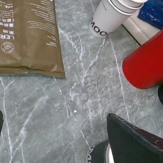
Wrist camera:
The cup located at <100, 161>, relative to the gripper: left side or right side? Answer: From what I can see, right.
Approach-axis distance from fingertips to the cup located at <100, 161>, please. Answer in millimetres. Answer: Approximately 26 millimetres.
